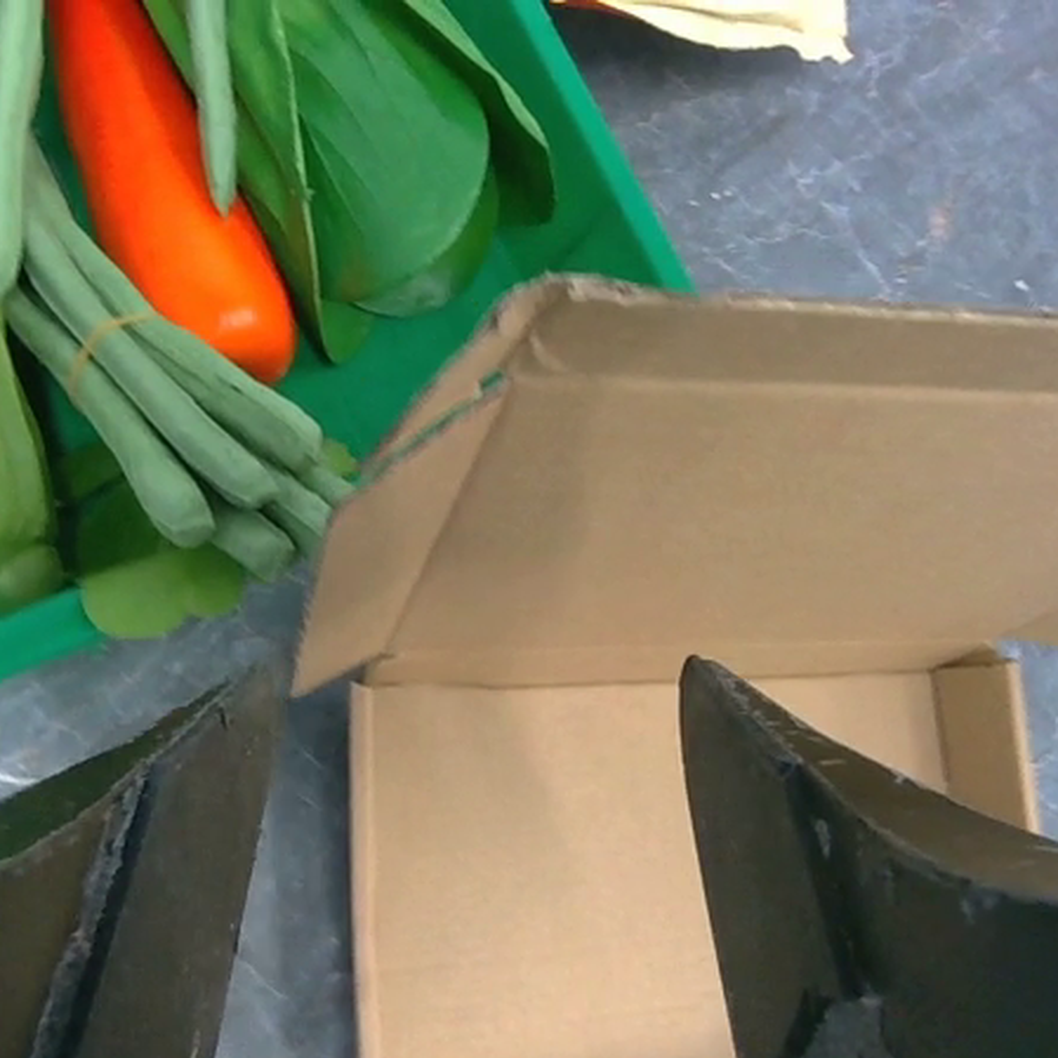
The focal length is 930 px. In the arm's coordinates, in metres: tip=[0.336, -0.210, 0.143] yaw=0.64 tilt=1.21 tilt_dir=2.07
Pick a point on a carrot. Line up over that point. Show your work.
Carrot: at (156, 166)
Spot straight below the gripper: (314, 770)
Error right in the image ≈ -0.062 m
Error up in the image ≈ 0.152 m
Image right, in the arm's axes = (cos(yaw), sin(yaw)) = (cos(0.64), sin(0.64)) = (0.802, 0.597)
Image up, in the arm's axes = (-sin(yaw), cos(yaw)) = (-0.597, 0.802)
Move = error right × image right + error up × image up = -0.062 × (0.802, 0.597) + 0.152 × (-0.597, 0.802) = (-0.140, 0.085) m
Goal = tip + move = (0.336, -0.210) + (-0.140, 0.085) = (0.196, -0.125) m
Length of the move = √((-0.140)² + 0.085²) = 0.164 m
Already lined up (within 0.02 m)? 0.164 ≥ 0.02, so no
